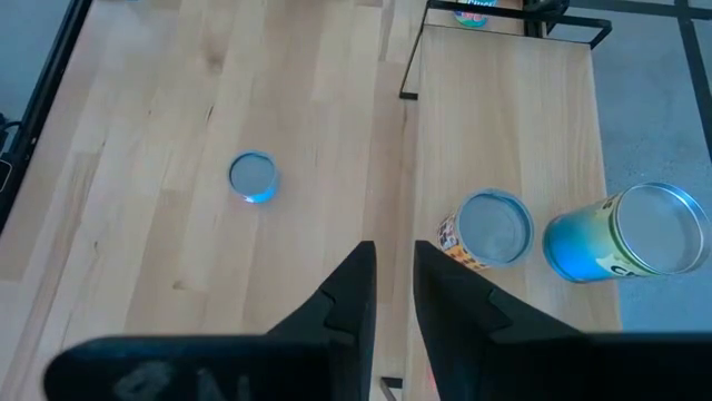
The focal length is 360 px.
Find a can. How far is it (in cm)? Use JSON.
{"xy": [636, 235], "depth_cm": 25.2}
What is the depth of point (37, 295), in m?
0.450
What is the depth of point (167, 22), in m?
0.576
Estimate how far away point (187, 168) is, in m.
0.507
